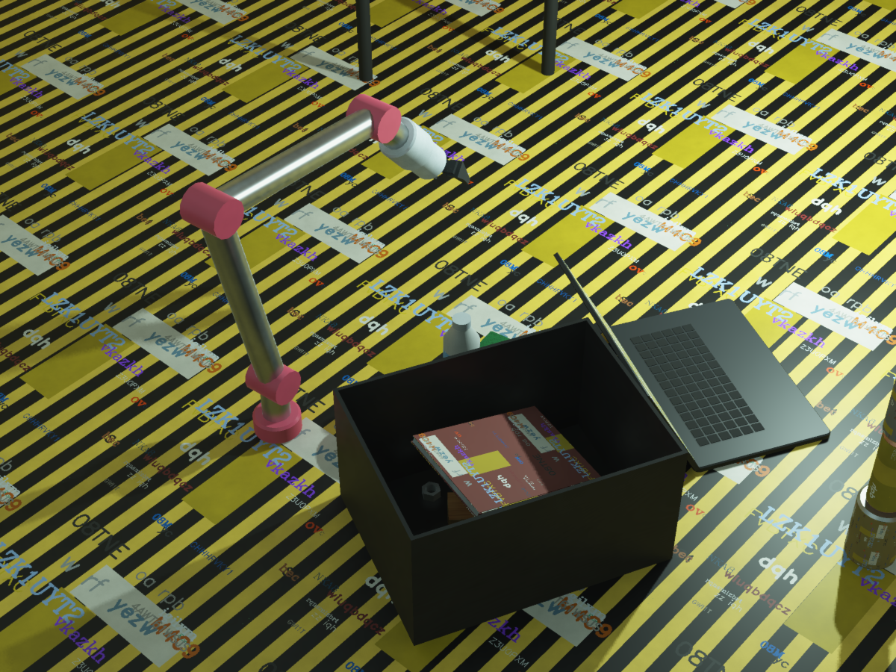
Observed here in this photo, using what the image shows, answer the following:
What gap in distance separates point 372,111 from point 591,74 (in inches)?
39.38

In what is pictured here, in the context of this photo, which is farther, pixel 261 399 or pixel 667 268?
pixel 667 268

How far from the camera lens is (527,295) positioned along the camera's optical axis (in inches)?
102.12

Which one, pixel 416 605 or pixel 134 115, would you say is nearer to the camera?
pixel 416 605

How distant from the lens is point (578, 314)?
255.5cm

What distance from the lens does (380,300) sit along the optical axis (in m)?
2.584

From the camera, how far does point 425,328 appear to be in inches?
99.56

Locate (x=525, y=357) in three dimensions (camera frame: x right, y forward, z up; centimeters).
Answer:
(11.4, 220.9, -3.1)

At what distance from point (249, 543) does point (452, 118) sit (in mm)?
1147

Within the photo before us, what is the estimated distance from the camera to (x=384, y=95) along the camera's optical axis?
306.5 centimetres

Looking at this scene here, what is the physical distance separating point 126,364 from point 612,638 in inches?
36.81

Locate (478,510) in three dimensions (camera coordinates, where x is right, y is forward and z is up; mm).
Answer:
(41, 2016, -235)

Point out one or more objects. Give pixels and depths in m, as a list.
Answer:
- can [870, 535]: 2.094 m
- nut [431, 487]: 2.247 m

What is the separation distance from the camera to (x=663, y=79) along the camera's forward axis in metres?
3.110

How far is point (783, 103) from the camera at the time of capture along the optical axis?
3.042 m

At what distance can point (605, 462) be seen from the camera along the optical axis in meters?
2.290

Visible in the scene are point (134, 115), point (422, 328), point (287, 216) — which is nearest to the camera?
point (422, 328)

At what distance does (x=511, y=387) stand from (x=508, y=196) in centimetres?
66.3
